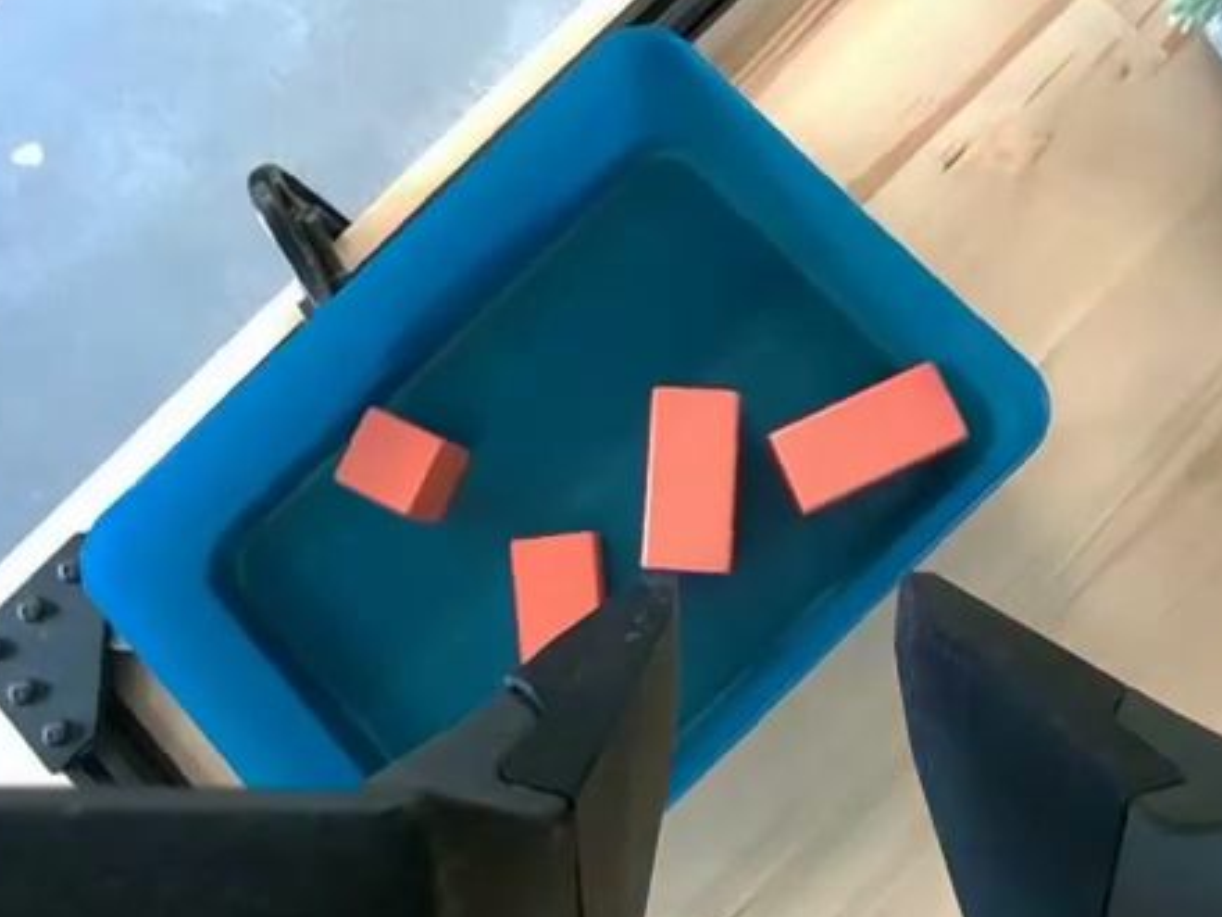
How wide does the hand have to open to take the orange-red bar at pixel [692, 454]?
Answer:
3cm
How wide does the hand have to open to take the orange-red block at pixel [895, 423]?
Answer:
3cm
Report the longest visible dimension of the orange-red bar at pixel [692, 454].
Answer:
6cm
